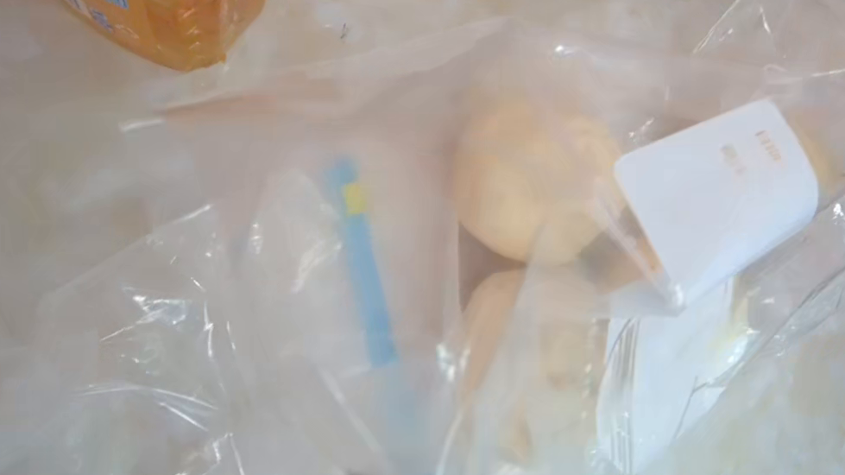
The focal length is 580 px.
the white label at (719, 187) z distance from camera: 7.7 inches.
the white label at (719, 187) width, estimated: 1.9 inches.
